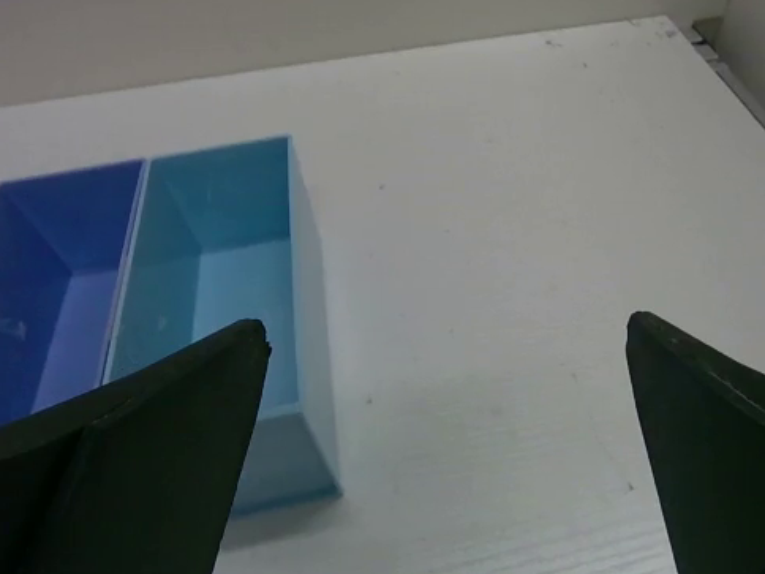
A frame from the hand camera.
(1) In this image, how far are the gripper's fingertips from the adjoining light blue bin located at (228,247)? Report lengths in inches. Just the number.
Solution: 10.2
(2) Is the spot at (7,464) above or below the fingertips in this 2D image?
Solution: below
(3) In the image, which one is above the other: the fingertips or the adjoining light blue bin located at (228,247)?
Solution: the adjoining light blue bin located at (228,247)
